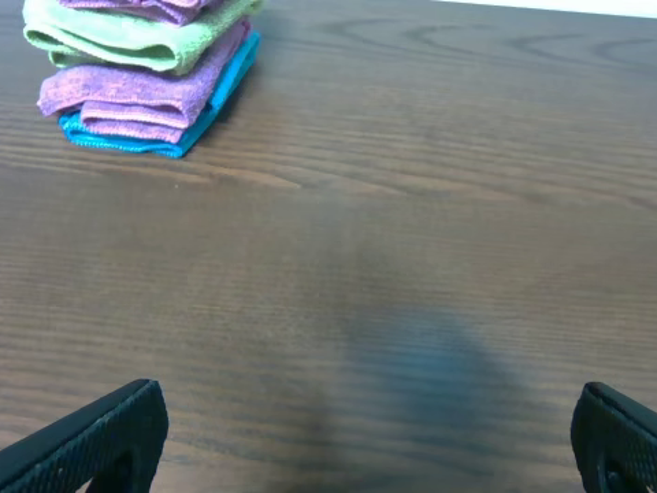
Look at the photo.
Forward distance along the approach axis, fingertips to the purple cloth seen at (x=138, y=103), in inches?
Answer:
10 inches
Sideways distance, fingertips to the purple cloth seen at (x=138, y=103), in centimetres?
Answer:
left: 15 centimetres
